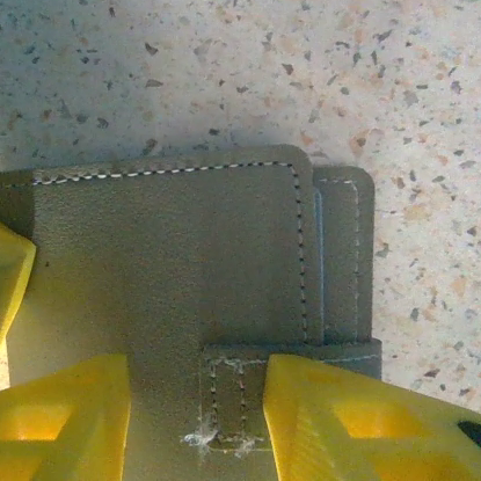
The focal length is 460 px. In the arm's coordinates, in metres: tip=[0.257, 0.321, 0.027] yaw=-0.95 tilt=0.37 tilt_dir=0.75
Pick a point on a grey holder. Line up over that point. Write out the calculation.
Grey holder: pixel (168, 261)
Spot straight below the gripper: (198, 371)
Error right in the image ~ -0.006 m
Error up in the image ~ 0.023 m
Image right, in the arm's axes = (cos(yaw), sin(yaw)) = (cos(-0.95), sin(-0.95)) = (0.582, -0.813)
Image up, in the arm's axes = (-sin(yaw), cos(yaw)) = (0.813, 0.582)
Move = error right * image right + error up * image up = -0.006 * (0.582, -0.813) + 0.023 * (0.813, 0.582) = (0.015, 0.018) m
Goal = tip + move = (0.257, 0.321) + (0.015, 0.018) = (0.272, 0.339) m
Length of the move = sqrt(0.015**2 + 0.018**2) = 0.023 m
Lined up already (within 0.02 m)? 0.023 >= 0.02, so no
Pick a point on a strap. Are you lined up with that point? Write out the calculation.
Strap: pixel (227, 394)
Spot straight below the gripper: (198, 371)
Error right in the image ~ 0.006 m
Error up in the image ~ -0.005 m
Image right, in the arm's axes = (cos(yaw), sin(yaw)) = (cos(-0.95), sin(-0.95)) = (0.582, -0.813)
Image up, in the arm's axes = (-sin(yaw), cos(yaw)) = (0.813, 0.582)
Move = error right * image right + error up * image up = 0.006 * (0.582, -0.813) + (-0.005) * (0.813, 0.582) = (-0.001, -0.008) m
Goal = tip + move = (0.257, 0.321) + (-0.001, -0.008) = (0.256, 0.313) m
Length of the move = sqrt((-0.001)**2 + (-0.008)**2) = 0.008 m
Lined up (within 0.02 m)? 0.008 < 0.02, so yes
